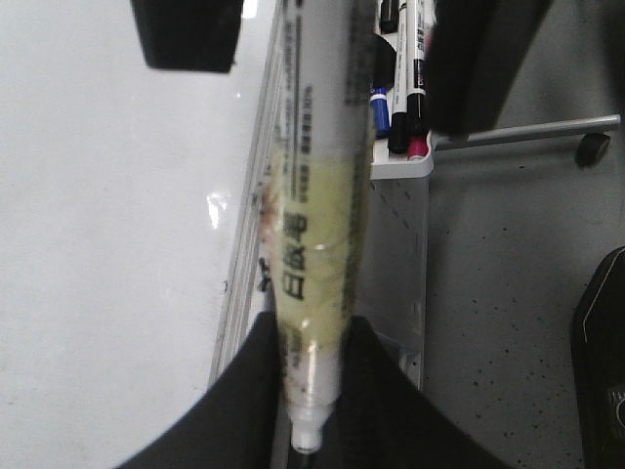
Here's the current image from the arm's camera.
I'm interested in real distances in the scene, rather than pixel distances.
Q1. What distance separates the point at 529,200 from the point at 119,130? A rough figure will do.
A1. 102 centimeters or so.

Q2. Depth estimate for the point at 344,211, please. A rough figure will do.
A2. It's 10 centimeters away.

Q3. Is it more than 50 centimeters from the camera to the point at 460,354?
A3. Yep.

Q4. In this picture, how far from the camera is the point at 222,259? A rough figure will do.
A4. 21 centimeters or so.

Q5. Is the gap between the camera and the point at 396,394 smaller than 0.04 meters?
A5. Nope.

